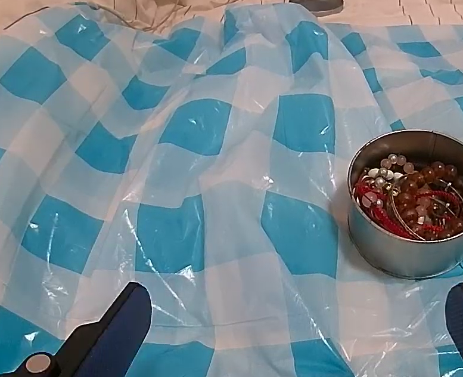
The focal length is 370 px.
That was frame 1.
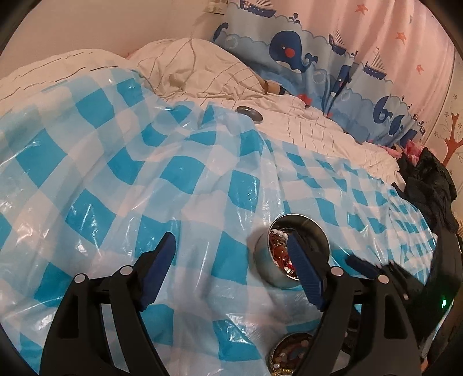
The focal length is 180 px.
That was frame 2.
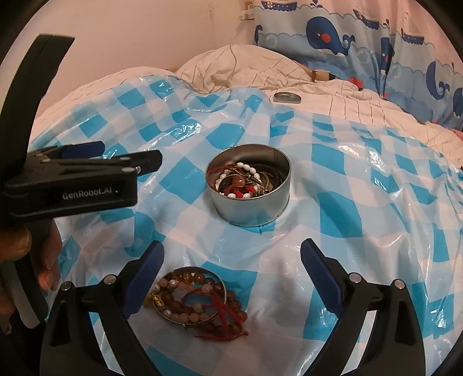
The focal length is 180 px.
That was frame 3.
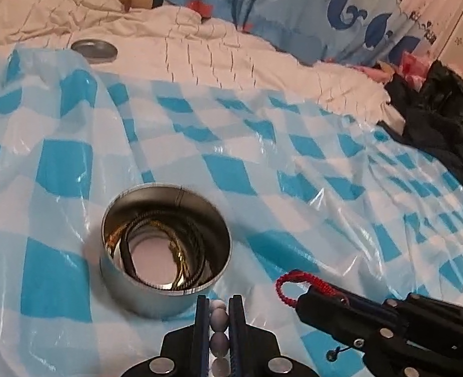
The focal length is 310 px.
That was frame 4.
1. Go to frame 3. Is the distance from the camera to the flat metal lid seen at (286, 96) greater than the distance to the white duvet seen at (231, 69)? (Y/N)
N.
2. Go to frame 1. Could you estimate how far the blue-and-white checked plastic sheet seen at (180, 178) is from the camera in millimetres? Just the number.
291
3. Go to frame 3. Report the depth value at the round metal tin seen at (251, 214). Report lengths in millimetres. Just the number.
187
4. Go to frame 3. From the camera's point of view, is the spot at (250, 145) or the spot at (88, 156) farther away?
spot at (250, 145)
